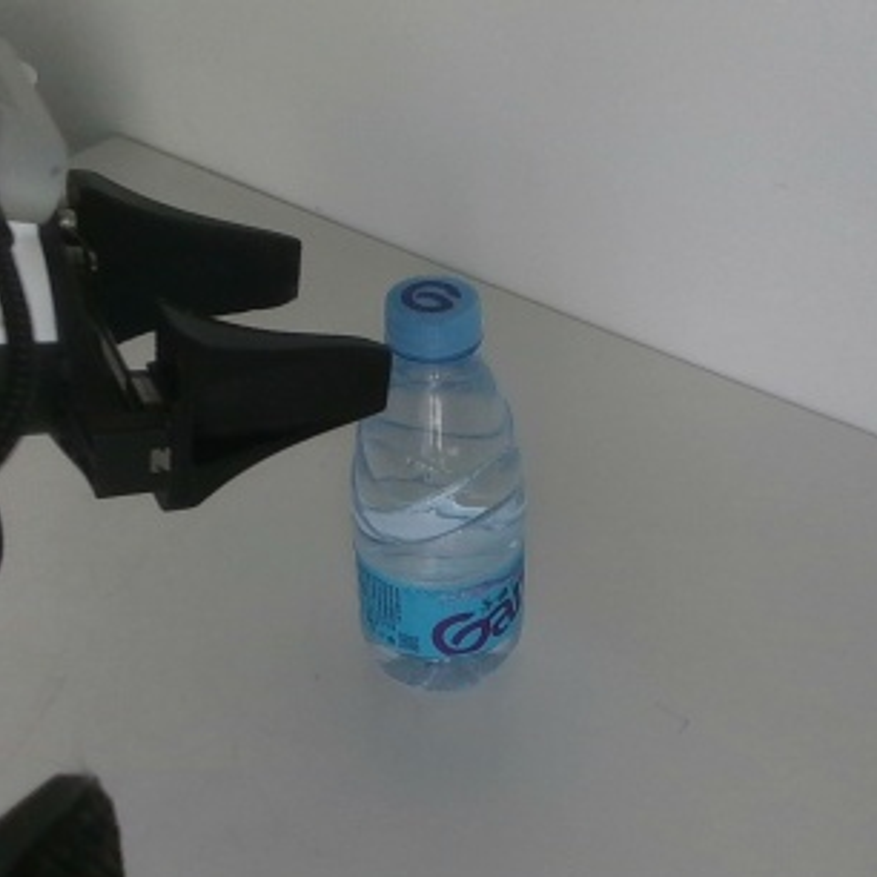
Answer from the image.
the bottle est. width	6 centimetres
